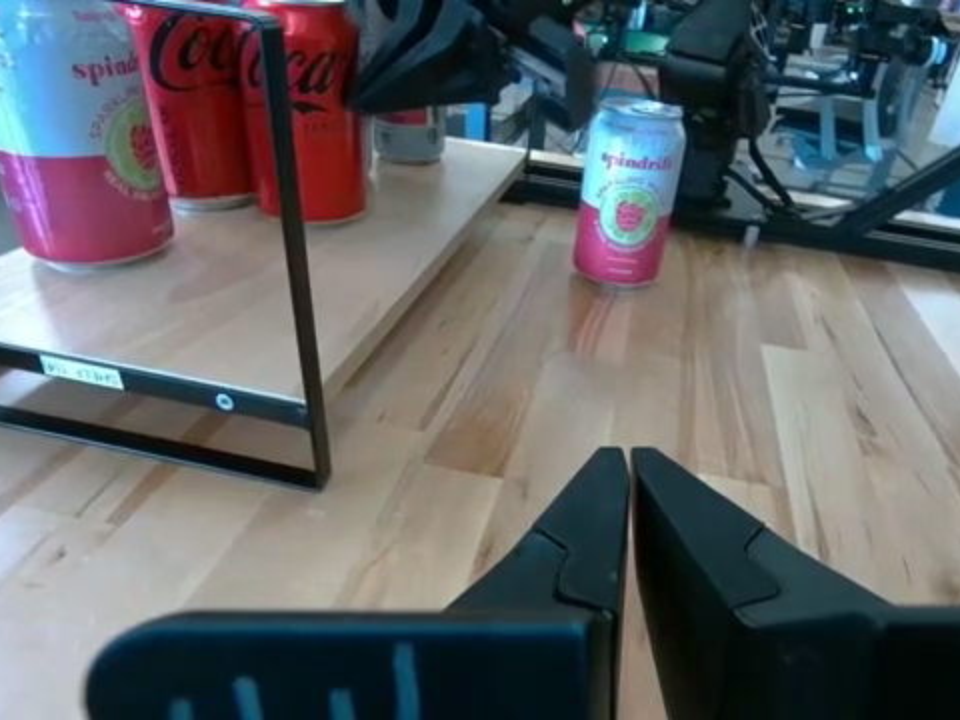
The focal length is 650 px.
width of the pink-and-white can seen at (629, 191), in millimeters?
About 66 millimeters
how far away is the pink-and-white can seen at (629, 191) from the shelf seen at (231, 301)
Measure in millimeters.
About 250 millimeters
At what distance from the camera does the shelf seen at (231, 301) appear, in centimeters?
About 31 centimeters
